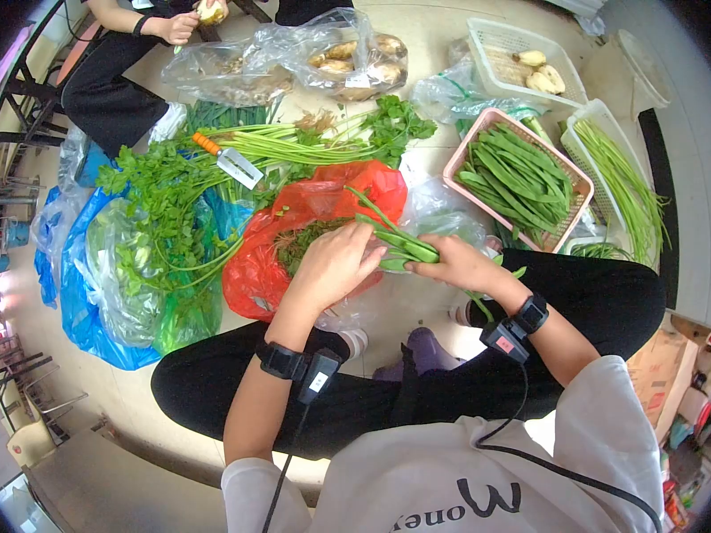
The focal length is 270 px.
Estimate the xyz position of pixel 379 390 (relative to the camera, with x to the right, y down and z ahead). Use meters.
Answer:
(0.038, 0.191, 0.392)

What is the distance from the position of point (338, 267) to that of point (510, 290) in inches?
8.15

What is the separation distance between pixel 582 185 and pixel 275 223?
0.74 meters

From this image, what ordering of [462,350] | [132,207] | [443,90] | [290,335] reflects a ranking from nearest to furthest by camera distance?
1. [290,335]
2. [132,207]
3. [443,90]
4. [462,350]

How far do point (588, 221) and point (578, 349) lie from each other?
0.53 meters

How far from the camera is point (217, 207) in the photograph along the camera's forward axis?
25.69 inches

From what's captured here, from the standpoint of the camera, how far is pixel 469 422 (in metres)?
0.29

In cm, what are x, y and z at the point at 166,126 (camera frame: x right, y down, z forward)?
(-59.8, -46.1, 63.6)

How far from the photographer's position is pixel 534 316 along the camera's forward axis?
0.27 metres

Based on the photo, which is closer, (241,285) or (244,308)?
(244,308)

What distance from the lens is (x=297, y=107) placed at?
67.6cm

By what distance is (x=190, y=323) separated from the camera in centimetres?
54.5

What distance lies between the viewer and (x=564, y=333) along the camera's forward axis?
0.26 meters

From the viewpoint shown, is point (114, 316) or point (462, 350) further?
point (462, 350)

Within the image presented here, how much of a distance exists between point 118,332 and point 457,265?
772 millimetres

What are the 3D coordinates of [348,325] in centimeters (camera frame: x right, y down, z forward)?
(-1.3, 10.4, 47.4)

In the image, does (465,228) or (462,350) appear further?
(462,350)

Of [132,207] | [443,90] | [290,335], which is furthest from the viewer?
[443,90]

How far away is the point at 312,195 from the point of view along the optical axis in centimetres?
53.3

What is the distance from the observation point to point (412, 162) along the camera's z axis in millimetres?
648

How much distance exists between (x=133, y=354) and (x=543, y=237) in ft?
3.81

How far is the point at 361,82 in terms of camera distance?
1.744 feet

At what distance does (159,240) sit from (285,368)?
485 millimetres
